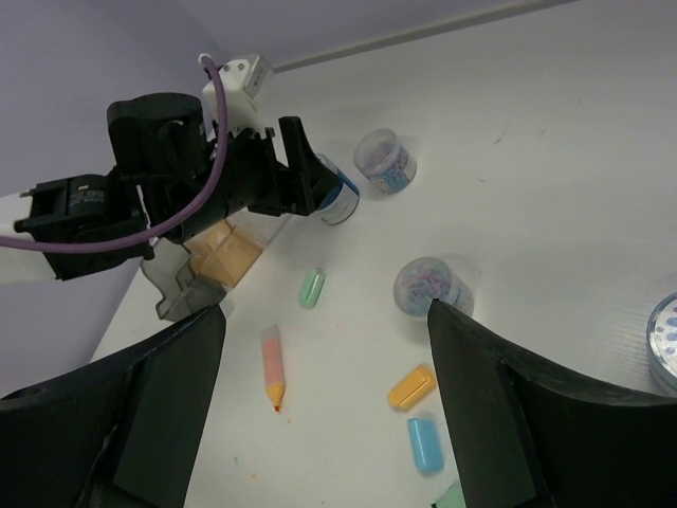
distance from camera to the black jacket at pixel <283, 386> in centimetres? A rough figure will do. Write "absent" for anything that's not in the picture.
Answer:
absent
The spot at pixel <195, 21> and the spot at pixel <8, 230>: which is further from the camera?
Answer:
the spot at pixel <195, 21>
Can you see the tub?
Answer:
yep
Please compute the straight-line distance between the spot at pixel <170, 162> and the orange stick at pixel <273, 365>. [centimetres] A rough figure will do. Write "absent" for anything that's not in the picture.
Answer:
27 cm
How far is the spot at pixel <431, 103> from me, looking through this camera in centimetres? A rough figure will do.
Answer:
54 cm
